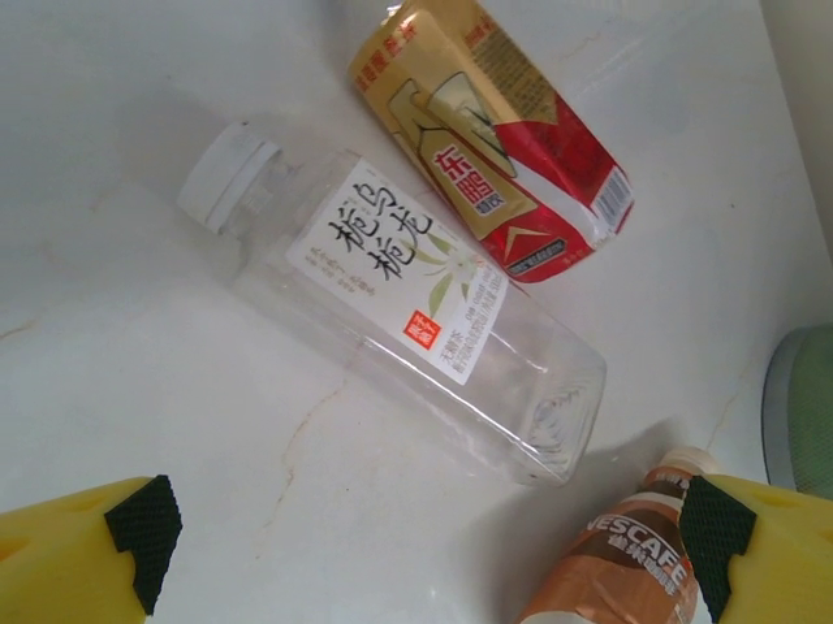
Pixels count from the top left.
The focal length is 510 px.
The brown bottle at pixel (625, 566) sits 177 mm from the gripper's fingertips.
In the photo, the red bottle at pixel (501, 156) is found to the right of the gripper.
In the end effector frame, the vertical misalignment between the approach axis and the red bottle at pixel (501, 156) is 36 mm up.
Depth-wise, along the approach, the red bottle at pixel (501, 156) lies in front of the fingers by 160 mm.
